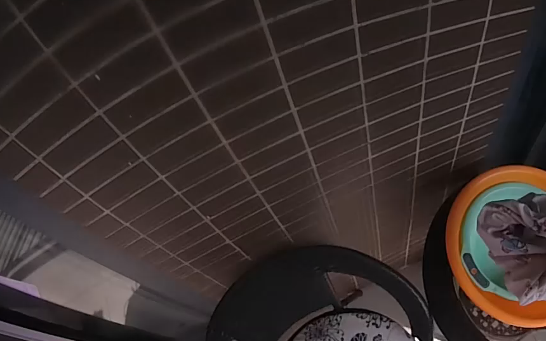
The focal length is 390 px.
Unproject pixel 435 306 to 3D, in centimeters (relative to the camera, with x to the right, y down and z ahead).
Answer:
(35.7, 30.2, 77.2)

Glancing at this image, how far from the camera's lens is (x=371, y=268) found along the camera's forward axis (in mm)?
803

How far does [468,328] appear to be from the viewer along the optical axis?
70.7cm

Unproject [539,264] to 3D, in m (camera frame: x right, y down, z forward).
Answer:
(0.401, 0.134, 0.477)

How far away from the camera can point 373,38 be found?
0.45 meters

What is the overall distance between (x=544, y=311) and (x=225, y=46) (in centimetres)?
72.7

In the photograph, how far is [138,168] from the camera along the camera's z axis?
49.1 cm

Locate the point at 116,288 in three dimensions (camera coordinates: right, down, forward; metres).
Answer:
(-0.698, 0.465, 1.534)

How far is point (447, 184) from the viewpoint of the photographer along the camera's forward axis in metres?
0.88

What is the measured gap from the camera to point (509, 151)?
3.169 ft

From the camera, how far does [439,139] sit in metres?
0.70

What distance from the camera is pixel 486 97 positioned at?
2.041ft

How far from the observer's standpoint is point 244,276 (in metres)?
0.81
